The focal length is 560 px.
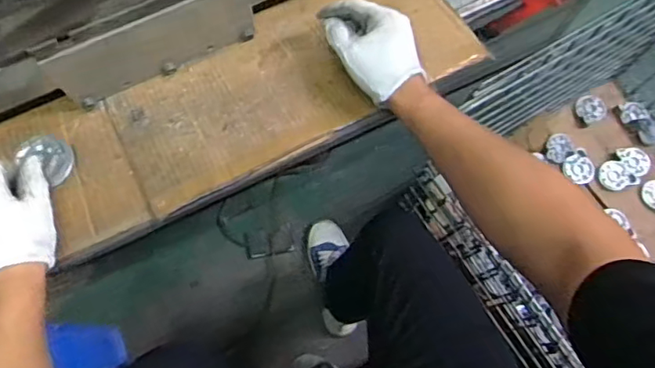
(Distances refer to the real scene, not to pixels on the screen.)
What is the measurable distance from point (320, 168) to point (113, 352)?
0.666m

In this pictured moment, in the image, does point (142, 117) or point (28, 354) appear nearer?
point (28, 354)

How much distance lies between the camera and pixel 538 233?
47.8cm

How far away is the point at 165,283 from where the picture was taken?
1280 millimetres

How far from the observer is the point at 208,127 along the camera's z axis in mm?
582

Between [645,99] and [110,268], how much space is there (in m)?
1.302

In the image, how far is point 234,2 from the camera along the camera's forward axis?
588 mm

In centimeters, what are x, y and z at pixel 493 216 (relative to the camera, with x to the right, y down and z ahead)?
(14.9, 2.9, 50.3)

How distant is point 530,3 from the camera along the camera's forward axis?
2.166ft

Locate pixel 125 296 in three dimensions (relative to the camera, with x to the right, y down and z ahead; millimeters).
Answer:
(-455, 253, 1256)

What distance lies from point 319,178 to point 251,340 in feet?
1.316

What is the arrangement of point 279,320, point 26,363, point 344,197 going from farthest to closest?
point 344,197, point 279,320, point 26,363

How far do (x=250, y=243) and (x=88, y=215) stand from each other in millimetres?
763

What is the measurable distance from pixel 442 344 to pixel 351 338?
1.583ft

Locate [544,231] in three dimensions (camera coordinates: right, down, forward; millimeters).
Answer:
(183, 40, 474)

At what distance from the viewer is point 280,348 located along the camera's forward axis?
1.182m

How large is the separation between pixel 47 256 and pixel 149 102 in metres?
0.192

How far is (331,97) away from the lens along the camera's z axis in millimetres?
591

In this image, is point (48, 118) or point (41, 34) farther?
point (48, 118)

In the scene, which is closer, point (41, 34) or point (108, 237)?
point (41, 34)

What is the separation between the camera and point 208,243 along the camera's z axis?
1.301m

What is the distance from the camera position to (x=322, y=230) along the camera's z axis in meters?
1.301

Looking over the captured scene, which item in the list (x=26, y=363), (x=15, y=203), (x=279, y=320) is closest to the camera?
(x=26, y=363)
